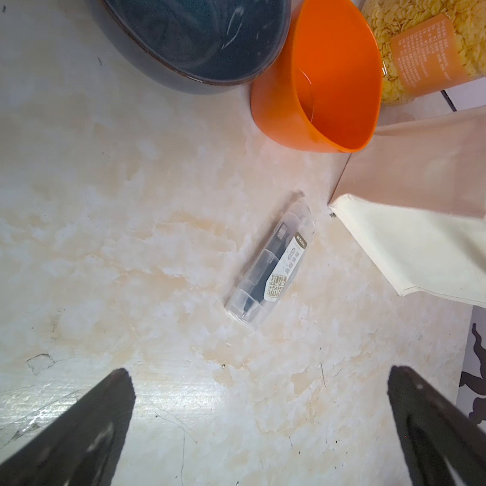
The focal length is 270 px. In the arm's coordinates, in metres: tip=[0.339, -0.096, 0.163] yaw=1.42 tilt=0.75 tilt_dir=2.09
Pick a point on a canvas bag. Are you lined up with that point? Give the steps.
Canvas bag: at (431, 201)
Where the gripper would land if it went straight down: (148, 296)
Error right in the picture ~ 0.221 m
Error up in the picture ~ 0.073 m
Picture right, in the arm's axes = (cos(yaw), sin(yaw)) = (cos(1.42), sin(1.42)) = (0.150, 0.989)
Picture up, in the arm's axes = (-sin(yaw), cos(yaw)) = (-0.989, 0.150)
Move = error right * picture right + error up * picture up = 0.221 * (0.150, 0.989) + 0.073 * (-0.989, 0.150) = (-0.039, 0.230) m
New position = tip + move = (0.339, -0.096) + (-0.039, 0.230) = (0.300, 0.134) m
Distance to move = sqrt((-0.039)**2 + 0.230**2) = 0.233 m
Lined up (within 0.02 m)? 0.233 >= 0.02, so no
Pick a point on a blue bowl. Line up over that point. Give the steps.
Blue bowl: at (202, 46)
Where the gripper would land if it went straight down: (148, 296)
Error right in the picture ~ 0.039 m
Error up in the picture ~ 0.186 m
Picture right, in the arm's axes = (cos(yaw), sin(yaw)) = (cos(1.42), sin(1.42)) = (0.150, 0.989)
Picture up, in the arm's axes = (-sin(yaw), cos(yaw)) = (-0.989, 0.150)
Move = error right * picture right + error up * picture up = 0.039 * (0.150, 0.989) + 0.186 * (-0.989, 0.150) = (-0.178, 0.066) m
New position = tip + move = (0.339, -0.096) + (-0.178, 0.066) = (0.161, -0.030) m
Distance to move = sqrt((-0.178)**2 + 0.066**2) = 0.190 m
Lined up to begin with (within 0.02 m)? 0.190 >= 0.02, so no
